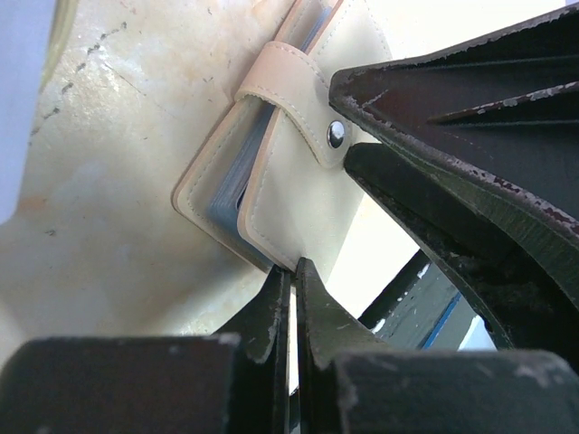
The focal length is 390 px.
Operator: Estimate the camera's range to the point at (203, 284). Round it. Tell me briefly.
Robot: Maybe 13 cm.
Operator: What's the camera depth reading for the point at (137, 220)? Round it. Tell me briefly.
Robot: Close to 11 cm.
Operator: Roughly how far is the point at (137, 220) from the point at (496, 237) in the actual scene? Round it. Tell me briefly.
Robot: approx 11 cm
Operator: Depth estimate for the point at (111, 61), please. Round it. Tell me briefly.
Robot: Estimated at 10 cm.
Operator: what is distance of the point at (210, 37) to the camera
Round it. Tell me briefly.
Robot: Its depth is about 12 cm.
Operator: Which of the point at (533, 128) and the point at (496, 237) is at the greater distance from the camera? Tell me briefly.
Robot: The point at (496, 237) sits farther back.
